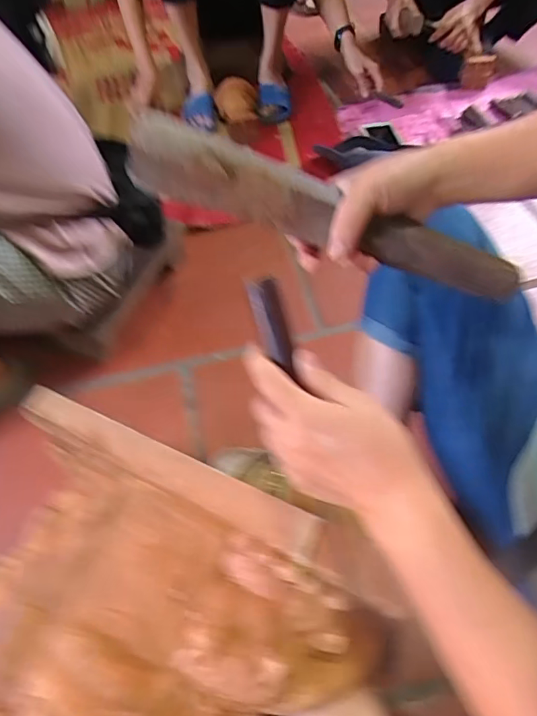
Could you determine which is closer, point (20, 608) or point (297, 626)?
point (297, 626)

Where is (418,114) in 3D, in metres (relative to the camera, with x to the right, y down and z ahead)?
(0.380, -0.614, 1.188)

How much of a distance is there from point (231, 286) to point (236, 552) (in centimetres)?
51.6

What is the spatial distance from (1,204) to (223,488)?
1.383 feet

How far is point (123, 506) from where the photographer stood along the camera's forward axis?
43.0cm

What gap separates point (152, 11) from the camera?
175.0 centimetres

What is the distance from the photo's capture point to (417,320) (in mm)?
512

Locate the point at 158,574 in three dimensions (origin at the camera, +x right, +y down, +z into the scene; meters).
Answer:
(-0.097, 0.190, 0.404)

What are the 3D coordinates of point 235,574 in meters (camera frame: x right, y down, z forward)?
(-0.028, 0.187, 0.397)

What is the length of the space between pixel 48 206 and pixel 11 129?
87 mm

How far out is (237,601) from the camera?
0.390 m

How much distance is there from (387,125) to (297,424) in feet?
3.666

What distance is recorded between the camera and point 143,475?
43.2cm

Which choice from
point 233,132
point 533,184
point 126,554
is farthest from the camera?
point 233,132

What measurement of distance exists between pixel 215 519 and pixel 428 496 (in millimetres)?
197

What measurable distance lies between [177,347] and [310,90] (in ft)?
2.891

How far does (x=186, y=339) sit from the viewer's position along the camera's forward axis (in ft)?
2.616

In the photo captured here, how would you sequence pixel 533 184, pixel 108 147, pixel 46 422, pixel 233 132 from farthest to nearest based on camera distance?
pixel 233 132 > pixel 108 147 > pixel 46 422 > pixel 533 184

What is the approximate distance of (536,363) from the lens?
46.9 centimetres

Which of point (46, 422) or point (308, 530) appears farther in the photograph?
point (46, 422)

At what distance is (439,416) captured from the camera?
511 millimetres

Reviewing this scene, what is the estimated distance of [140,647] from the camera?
39.0cm
